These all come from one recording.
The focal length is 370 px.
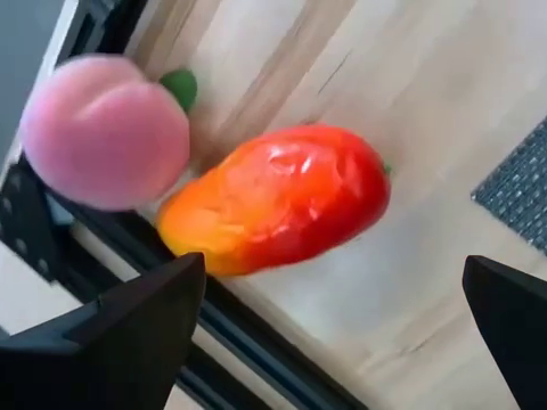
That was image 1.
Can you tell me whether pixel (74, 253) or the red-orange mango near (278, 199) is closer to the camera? The red-orange mango near (278, 199)
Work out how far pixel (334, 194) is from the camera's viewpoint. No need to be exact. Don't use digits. Six inches
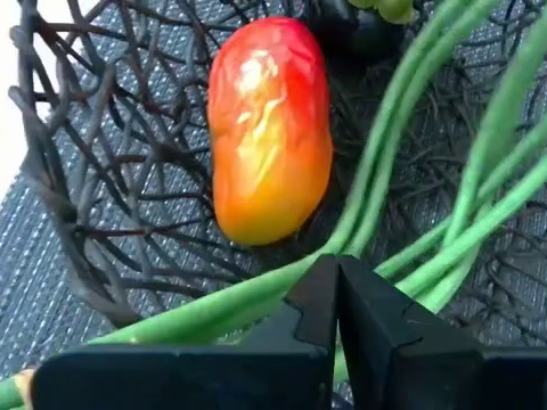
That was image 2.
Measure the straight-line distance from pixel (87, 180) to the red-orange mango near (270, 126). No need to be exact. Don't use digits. Five inches
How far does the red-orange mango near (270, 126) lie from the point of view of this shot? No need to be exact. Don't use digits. Six inches
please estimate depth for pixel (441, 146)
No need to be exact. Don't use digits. Nine inches
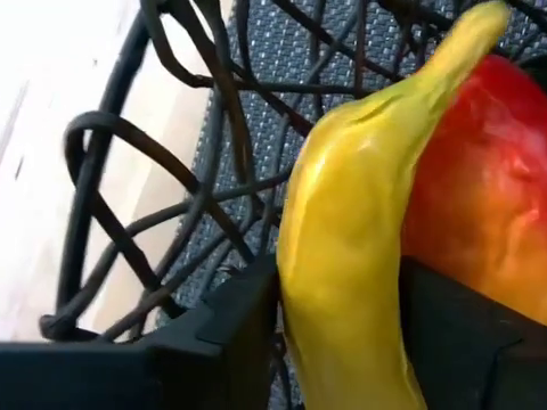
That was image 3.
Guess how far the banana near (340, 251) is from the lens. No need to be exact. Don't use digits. Three inches
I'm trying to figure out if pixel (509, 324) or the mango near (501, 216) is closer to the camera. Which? Pixel (509, 324)
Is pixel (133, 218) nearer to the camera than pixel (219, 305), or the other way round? Pixel (219, 305)
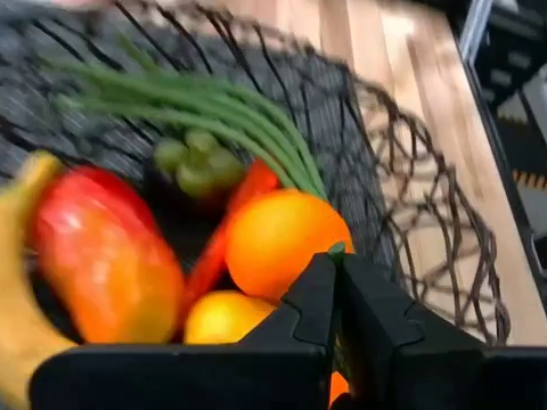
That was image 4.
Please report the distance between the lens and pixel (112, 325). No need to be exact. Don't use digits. Seven inches
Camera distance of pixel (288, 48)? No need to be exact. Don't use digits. Ten inches
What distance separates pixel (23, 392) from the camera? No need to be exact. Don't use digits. Six inches
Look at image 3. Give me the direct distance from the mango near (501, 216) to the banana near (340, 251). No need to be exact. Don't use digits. Two inches
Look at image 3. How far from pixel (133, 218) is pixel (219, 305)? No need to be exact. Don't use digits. Five inches
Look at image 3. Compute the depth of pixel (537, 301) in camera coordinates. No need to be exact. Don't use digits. Three inches
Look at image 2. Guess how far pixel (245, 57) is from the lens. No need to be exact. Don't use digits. Six inches
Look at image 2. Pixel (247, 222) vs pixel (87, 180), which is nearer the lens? Pixel (247, 222)
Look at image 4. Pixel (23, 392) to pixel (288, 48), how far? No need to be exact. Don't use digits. Nine inches
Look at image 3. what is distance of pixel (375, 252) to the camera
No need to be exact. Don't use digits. Three inches
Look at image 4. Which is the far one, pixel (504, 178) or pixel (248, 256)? Pixel (504, 178)
